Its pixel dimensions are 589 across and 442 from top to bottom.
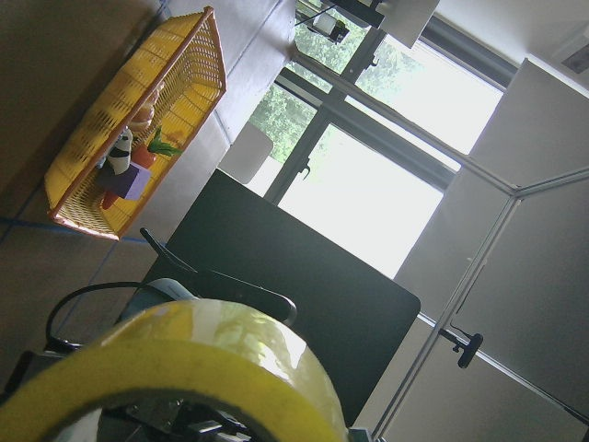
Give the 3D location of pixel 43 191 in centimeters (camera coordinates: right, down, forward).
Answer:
(-38.4, -4.8, 65.4)

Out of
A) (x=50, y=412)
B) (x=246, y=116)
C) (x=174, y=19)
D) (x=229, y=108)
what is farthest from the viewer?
(x=246, y=116)

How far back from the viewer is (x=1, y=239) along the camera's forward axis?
2.046 ft

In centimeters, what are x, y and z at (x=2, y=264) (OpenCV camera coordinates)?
(-45.3, 6.4, 66.0)

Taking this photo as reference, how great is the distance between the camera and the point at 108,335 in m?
0.129

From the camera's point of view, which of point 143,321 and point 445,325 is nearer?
point 143,321

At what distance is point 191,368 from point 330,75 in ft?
4.767

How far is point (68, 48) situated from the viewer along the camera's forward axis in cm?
53.2

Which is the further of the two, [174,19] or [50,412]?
[174,19]

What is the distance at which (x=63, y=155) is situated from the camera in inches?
24.27

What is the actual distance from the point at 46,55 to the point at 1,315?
1.572 ft

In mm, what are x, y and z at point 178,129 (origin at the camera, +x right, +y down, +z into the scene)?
(-242, -195, 889)

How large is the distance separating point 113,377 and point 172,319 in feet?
0.075

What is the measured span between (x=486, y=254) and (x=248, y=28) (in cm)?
106.9

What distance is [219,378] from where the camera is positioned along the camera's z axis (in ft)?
0.386

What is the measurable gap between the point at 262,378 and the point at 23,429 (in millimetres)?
66

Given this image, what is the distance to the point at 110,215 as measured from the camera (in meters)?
0.852

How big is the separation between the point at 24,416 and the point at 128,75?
61.8cm

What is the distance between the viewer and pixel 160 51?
0.648 metres

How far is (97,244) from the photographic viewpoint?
36.80 inches

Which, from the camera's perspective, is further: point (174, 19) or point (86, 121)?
point (174, 19)

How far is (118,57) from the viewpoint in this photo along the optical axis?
634 mm

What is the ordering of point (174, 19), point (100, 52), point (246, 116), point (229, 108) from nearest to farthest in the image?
point (100, 52) → point (174, 19) → point (229, 108) → point (246, 116)
